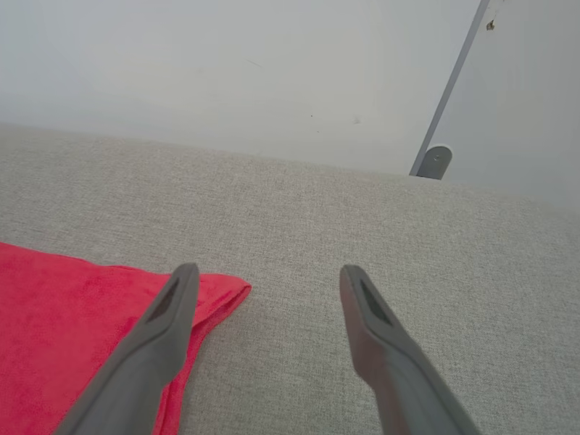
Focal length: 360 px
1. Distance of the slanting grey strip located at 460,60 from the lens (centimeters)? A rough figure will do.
around 47 cm
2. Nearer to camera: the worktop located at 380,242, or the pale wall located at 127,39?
the worktop
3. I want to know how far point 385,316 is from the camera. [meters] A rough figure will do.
around 0.09 m
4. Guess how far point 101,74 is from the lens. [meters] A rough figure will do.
around 0.49 m
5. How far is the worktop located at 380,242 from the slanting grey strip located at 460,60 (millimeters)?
around 323 mm
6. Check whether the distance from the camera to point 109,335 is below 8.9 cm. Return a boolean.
false
